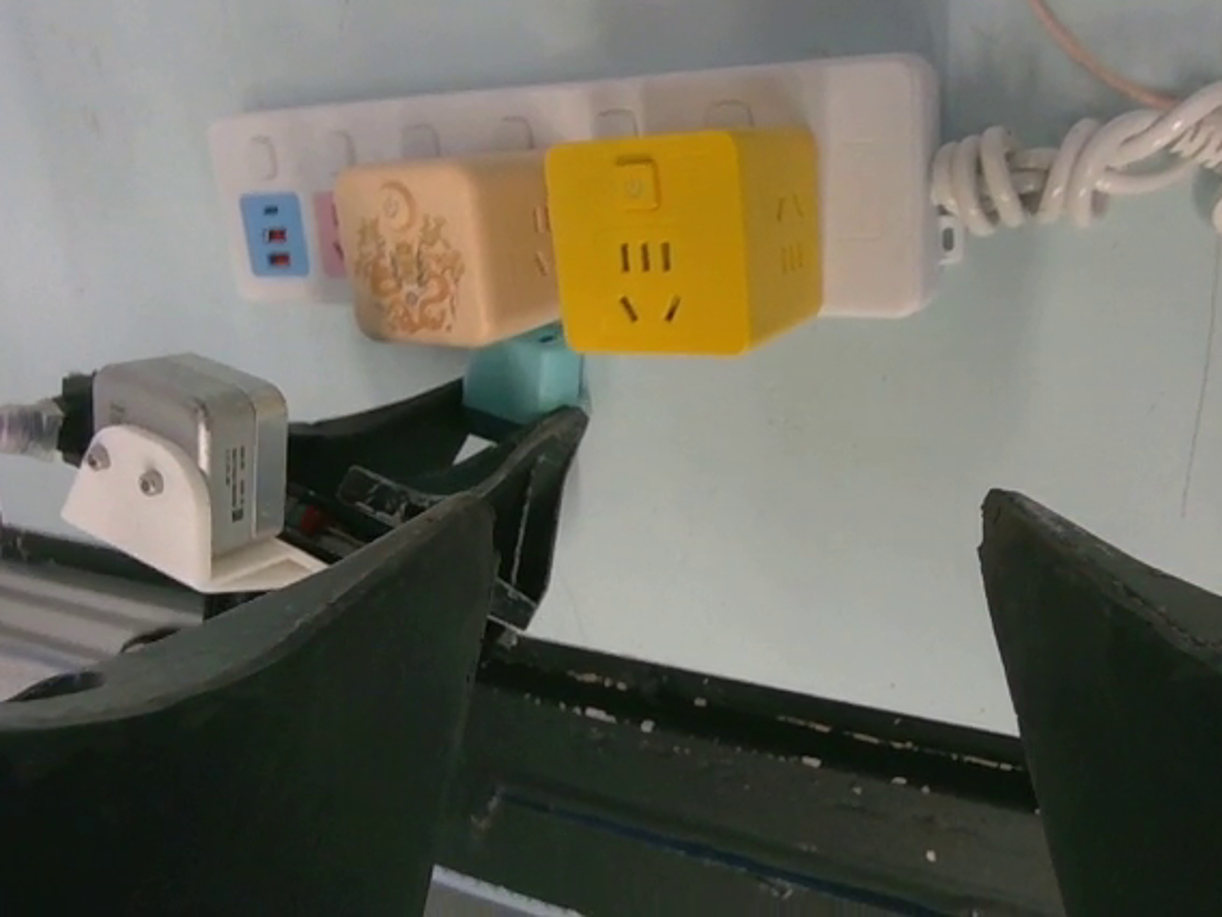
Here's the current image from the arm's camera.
Operator: Moving the center of a region of interest from the white power strip over to the beige cube plug, is the horizontal move to the right or left? Answer in JSON.
Robot: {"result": "left"}
Operator: In the camera's image, would moving the beige cube plug straight to the right head it toward the white power strip? Answer in JSON.
Robot: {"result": "yes"}
